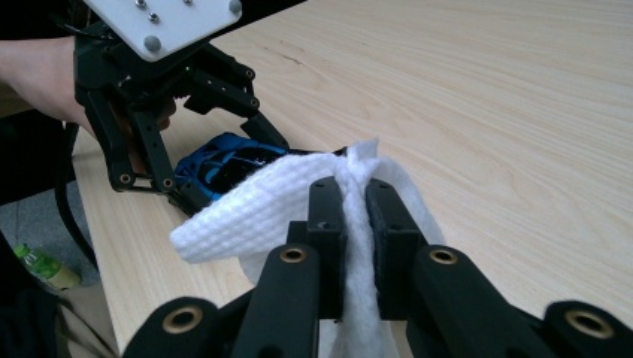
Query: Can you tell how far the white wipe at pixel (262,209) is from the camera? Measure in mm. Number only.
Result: 111
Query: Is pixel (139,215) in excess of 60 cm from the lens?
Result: no
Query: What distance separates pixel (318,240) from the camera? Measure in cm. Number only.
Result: 7.4
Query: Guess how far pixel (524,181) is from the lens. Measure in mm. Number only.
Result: 210
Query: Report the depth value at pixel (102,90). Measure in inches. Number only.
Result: 6.8
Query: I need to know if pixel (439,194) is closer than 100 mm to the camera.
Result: no
